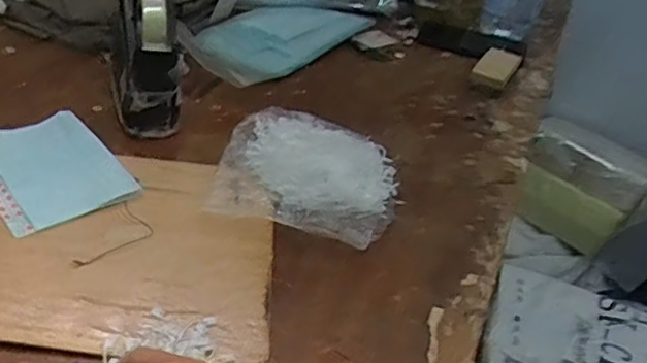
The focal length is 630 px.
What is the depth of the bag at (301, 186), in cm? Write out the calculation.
Endpoints: (220, 158), (396, 204)
True span ≈ 18.3 cm
Span in pixels = √((396 - 220)² + (204 - 158)²) = 182 px
Distance from the camera = focal length × true span / span in pixels = 630 × 18.3 / 182 = 63.3 cm
